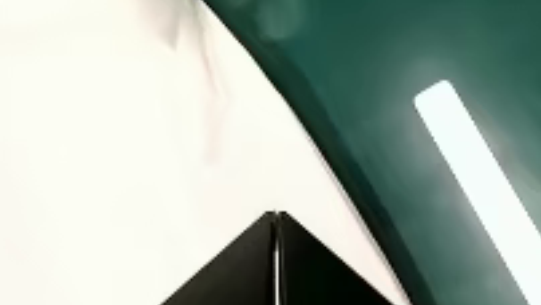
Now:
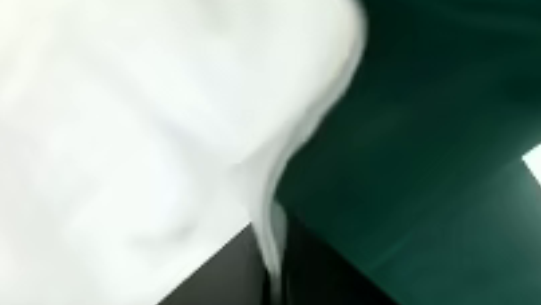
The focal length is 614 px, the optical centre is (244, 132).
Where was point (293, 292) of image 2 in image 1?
on the gripper
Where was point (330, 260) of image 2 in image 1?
on the gripper
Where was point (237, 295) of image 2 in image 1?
on the gripper
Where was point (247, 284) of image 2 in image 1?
on the gripper
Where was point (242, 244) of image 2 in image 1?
on the gripper
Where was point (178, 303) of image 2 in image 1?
on the gripper
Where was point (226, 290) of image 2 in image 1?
on the gripper
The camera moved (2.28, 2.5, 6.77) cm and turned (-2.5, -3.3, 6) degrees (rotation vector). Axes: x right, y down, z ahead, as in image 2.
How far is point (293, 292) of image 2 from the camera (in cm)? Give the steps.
Match in image 1: it moves with the camera, so can't triangulate
Depth ≈ 12.6 cm
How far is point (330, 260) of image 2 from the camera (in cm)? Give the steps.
Match in image 1: it moves with the camera, so can't triangulate
Depth ≈ 13.0 cm
